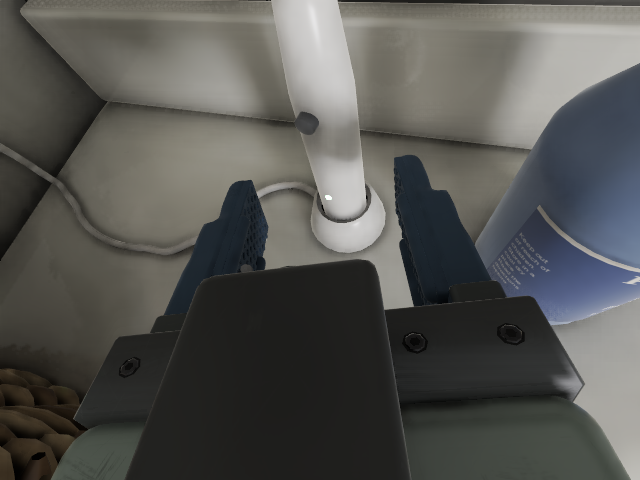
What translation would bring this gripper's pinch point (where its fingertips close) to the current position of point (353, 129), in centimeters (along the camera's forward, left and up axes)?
(0.8, -1.3, 3.2)

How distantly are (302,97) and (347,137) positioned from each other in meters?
0.033

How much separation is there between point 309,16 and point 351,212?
0.130 metres

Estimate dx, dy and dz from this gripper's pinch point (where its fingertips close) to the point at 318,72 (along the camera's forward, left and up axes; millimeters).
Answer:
(-26, 3, 43)

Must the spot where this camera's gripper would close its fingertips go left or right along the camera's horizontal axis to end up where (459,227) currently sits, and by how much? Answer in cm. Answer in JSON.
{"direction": "right", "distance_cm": 3.9}

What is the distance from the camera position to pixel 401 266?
24.5cm

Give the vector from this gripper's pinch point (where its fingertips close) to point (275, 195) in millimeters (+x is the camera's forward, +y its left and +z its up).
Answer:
(131, 40, 17)

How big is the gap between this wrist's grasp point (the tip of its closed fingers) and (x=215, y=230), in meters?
0.055

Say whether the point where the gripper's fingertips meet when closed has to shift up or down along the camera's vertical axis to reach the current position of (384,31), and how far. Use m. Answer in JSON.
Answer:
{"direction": "up", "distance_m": 0.108}

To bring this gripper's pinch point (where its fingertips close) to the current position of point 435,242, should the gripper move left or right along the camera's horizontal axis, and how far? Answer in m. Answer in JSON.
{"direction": "right", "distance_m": 0.031}

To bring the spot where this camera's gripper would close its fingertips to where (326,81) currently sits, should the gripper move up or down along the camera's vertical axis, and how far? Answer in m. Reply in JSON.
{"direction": "up", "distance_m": 0.041}

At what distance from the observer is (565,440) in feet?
0.164

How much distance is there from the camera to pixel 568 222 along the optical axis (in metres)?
0.125

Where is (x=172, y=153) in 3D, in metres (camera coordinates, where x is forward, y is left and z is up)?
(0.328, 0.141, 0.083)

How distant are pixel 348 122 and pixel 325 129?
0.012m

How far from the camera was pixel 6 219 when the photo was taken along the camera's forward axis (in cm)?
32.3

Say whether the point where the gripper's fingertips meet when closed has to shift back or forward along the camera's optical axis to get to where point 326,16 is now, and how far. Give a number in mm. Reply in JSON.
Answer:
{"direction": "back", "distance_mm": 41}

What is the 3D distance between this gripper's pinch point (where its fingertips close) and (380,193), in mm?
125

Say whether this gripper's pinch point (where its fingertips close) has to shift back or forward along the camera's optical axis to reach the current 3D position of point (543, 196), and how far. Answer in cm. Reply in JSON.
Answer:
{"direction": "back", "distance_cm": 2.4}

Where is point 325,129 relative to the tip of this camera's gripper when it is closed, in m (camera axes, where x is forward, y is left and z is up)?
(-0.001, 0.000, 0.029)
